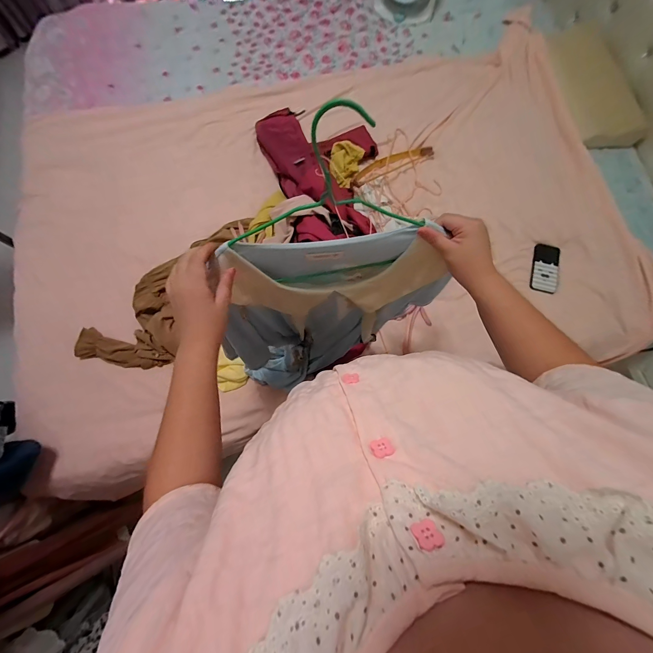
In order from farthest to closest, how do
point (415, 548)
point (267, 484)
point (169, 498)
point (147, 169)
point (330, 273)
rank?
point (147, 169) > point (330, 273) > point (169, 498) > point (267, 484) > point (415, 548)

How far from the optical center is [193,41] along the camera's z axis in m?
1.09

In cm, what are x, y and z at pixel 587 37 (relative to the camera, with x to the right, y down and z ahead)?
(90.8, -100.6, 104.4)

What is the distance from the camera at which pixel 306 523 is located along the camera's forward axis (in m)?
0.19

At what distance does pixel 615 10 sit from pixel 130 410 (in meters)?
1.94

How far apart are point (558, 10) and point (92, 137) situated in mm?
1673

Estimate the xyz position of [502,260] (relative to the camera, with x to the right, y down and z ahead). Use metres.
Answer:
(0.558, -0.207, 0.948)

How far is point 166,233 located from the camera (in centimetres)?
95.2

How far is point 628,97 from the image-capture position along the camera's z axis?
3.165ft

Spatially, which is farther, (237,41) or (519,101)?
(237,41)

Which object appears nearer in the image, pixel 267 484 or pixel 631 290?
pixel 267 484

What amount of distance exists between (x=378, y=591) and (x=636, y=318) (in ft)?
3.64

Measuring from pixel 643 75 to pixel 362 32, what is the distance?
91.3 centimetres

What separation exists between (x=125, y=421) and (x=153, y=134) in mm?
894

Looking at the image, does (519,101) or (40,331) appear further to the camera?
(519,101)

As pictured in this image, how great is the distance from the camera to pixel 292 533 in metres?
0.19

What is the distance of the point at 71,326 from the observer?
837 mm

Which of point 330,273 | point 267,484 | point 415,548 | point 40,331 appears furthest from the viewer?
point 40,331

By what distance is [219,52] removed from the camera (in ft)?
3.57

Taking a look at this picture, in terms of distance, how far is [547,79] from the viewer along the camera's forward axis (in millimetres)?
971

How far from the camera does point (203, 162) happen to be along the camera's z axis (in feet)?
3.26

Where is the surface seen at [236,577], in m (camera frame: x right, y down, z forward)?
(-0.052, 0.146, 0.174)

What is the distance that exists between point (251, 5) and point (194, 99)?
494mm
